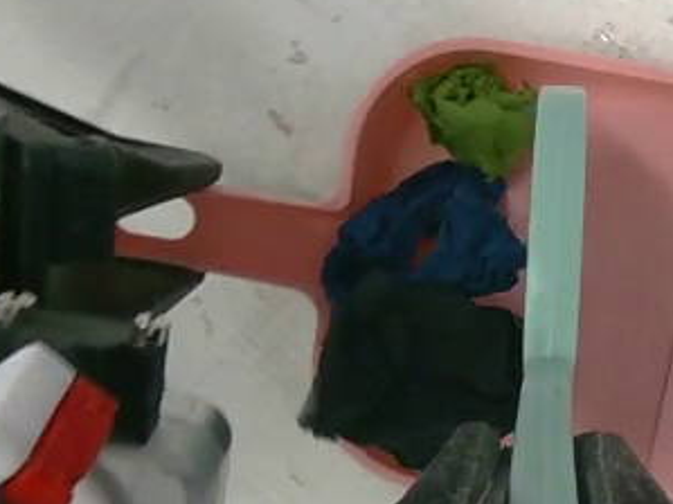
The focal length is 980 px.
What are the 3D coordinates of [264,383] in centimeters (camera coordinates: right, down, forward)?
(-2.5, 4.9, 37.6)

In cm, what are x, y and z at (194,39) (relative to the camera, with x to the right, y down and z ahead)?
(-4.7, -7.4, 37.1)

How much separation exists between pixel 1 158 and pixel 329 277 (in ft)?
0.38

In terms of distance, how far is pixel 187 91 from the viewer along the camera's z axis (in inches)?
14.77

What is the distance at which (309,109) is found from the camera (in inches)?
13.95

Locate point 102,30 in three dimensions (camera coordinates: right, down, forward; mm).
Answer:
(-81, -79, 388)

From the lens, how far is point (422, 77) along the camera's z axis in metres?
0.30

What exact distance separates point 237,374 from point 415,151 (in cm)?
12.0

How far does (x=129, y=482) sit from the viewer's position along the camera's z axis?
0.15 m

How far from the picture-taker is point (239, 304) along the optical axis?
1.235 ft

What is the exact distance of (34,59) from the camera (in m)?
0.40

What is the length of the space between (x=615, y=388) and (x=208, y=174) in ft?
0.46

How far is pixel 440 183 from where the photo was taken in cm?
30.5

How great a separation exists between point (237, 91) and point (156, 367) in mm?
222

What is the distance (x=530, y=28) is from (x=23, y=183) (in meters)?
0.18

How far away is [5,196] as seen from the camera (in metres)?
0.19

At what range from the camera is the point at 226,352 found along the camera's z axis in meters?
0.38

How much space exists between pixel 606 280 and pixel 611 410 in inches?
1.71
